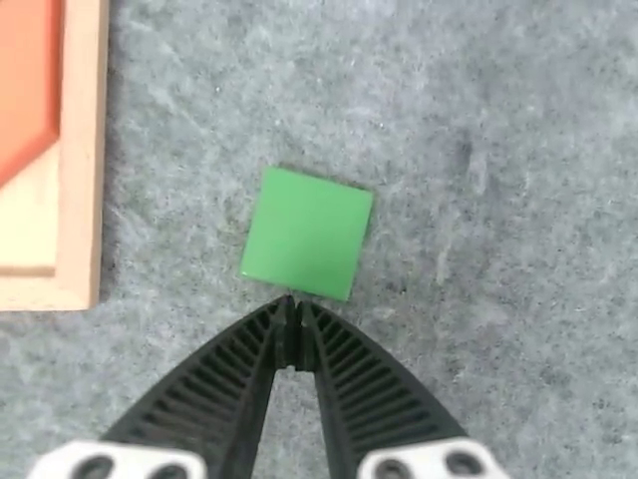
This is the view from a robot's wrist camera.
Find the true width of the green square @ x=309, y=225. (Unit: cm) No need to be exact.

roughly 4 centimeters

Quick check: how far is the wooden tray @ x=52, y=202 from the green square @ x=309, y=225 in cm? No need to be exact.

roughly 8 centimeters

